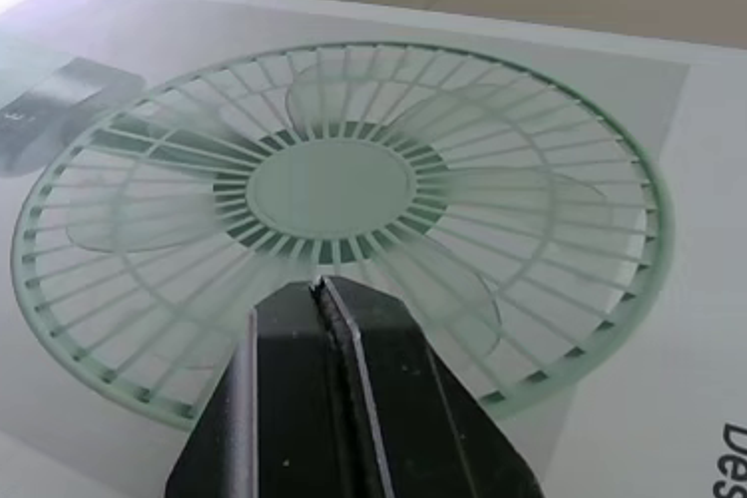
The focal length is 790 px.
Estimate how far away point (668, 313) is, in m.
0.107
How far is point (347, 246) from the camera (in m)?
0.125
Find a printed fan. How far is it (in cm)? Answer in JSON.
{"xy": [437, 180], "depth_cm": 13.6}
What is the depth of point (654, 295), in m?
0.110
